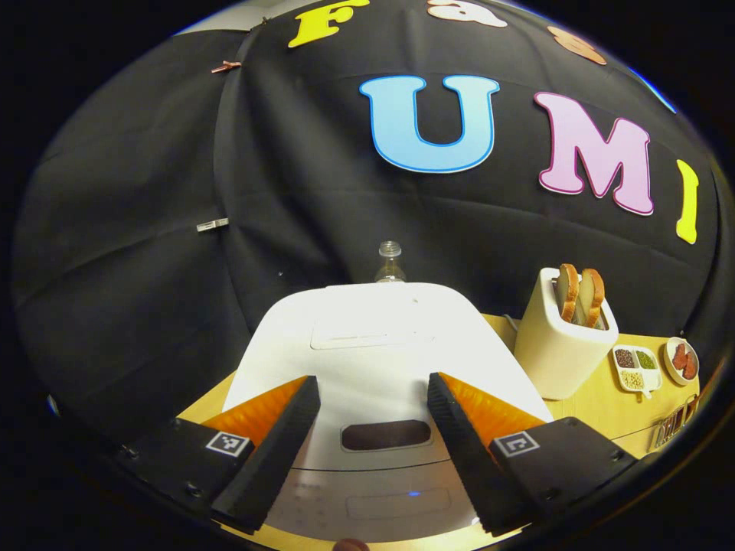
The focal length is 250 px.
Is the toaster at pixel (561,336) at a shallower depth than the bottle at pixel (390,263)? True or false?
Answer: true
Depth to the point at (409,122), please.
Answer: The depth of the point at (409,122) is 441 millimetres.
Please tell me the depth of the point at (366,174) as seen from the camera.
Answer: The depth of the point at (366,174) is 541 millimetres.
